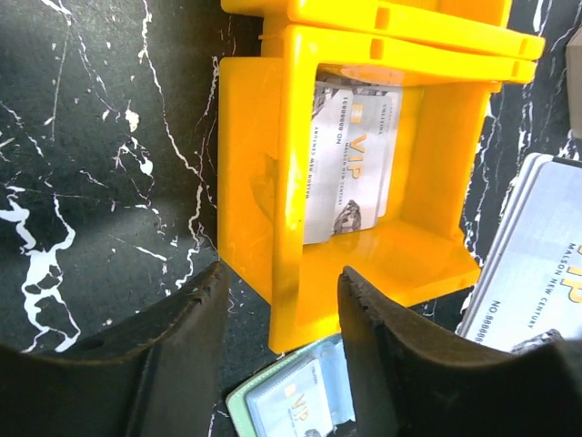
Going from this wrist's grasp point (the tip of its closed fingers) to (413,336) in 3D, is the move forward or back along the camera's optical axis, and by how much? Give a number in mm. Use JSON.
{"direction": "back", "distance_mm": 71}

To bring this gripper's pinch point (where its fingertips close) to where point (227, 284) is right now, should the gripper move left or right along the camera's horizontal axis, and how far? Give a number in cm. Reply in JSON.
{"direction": "left", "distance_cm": 2.0}

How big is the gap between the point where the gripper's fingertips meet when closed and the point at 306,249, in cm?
7.9

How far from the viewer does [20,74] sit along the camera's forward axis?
0.478 ft

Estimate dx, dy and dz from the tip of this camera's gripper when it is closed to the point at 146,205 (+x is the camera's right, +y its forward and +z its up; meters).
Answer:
(-0.066, 0.039, 0.025)

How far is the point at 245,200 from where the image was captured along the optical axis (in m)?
0.172

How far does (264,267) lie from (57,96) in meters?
0.107

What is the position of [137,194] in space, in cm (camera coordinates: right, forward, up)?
(-7.2, 18.4, 1.1)

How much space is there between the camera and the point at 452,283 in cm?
21.4

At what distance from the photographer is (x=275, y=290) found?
0.148 m

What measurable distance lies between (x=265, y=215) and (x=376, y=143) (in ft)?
0.384

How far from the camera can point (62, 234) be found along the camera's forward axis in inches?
6.76

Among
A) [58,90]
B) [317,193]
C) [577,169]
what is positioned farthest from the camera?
[317,193]

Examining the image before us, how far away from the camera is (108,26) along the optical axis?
156mm

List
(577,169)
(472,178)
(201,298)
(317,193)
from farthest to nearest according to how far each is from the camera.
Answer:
(472,178), (317,193), (577,169), (201,298)

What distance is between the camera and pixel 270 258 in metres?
0.157

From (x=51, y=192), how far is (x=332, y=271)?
0.445ft

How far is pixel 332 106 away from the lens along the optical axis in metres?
0.204

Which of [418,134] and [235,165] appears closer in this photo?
[235,165]

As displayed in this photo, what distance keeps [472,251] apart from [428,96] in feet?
0.586

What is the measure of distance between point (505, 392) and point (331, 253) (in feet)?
0.613

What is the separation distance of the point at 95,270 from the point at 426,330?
6.24 inches

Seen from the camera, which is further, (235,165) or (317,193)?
(317,193)

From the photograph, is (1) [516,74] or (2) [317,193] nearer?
(1) [516,74]

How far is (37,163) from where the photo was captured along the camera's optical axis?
0.519 ft

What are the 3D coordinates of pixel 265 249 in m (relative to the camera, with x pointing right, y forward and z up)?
(-0.011, 0.162, -0.013)

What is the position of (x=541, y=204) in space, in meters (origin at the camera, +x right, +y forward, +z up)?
(0.088, 0.138, 0.005)
